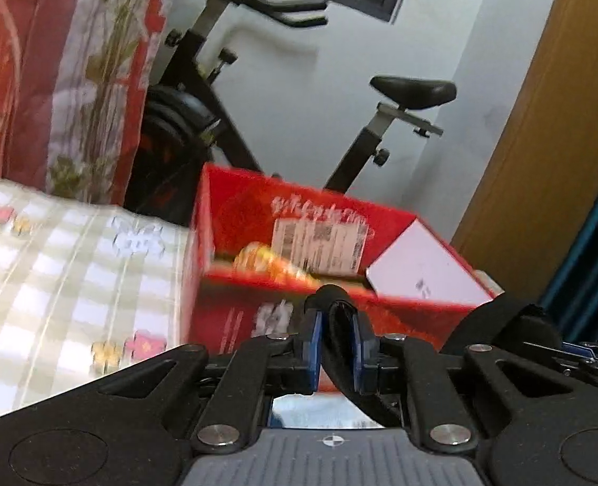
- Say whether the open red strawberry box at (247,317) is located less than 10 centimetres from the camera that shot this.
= no
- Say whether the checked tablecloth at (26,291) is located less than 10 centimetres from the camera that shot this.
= no
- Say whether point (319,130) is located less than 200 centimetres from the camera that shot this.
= yes
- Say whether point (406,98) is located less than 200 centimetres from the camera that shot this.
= yes
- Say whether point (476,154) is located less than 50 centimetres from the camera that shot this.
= no
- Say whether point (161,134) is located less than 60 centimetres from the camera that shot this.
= no
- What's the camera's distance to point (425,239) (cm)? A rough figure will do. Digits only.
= 51
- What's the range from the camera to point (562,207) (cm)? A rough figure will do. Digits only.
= 79
